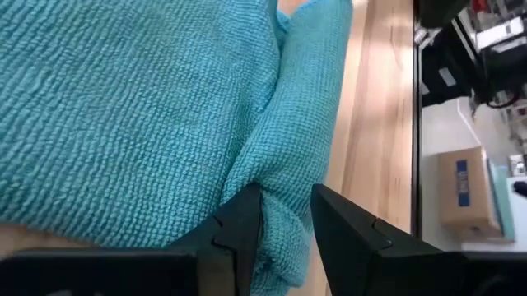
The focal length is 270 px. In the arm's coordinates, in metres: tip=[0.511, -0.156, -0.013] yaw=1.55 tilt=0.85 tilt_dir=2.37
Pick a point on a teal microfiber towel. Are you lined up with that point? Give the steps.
Teal microfiber towel: at (169, 94)
Where the gripper would land if lowered vertically: (290, 196)
Offset right in the picture: about -0.046 m
Offset up in the picture: about 0.039 m
Picture right, in the arm's axes = (cos(yaw), sin(yaw)) = (cos(1.55), sin(1.55)) = (0.021, 1.000)
Picture up, in the arm's axes = (-sin(yaw), cos(yaw)) = (-1.000, 0.021)
Move = offset right * picture right + offset up * picture up = -0.046 * (0.021, 1.000) + 0.039 * (-1.000, 0.021) = (-0.040, -0.045) m
Goal = tip + move = (0.511, -0.156) + (-0.040, -0.045) = (0.471, -0.201) m
Length of the move = sqrt((-0.040)^2 + (-0.045)^2) = 0.060 m
Lined up (within 0.02 m)? 0.060 >= 0.02, so no
